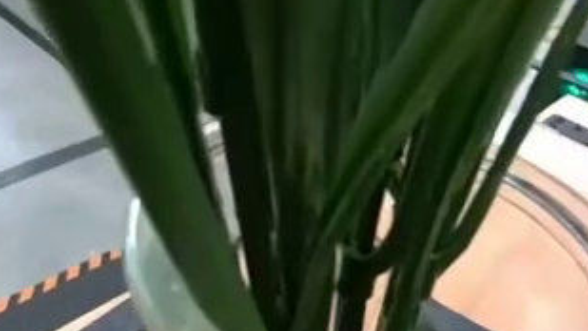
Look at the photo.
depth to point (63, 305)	144 cm
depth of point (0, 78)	227 cm
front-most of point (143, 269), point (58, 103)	point (143, 269)
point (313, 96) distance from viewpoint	7 cm
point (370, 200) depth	8 cm
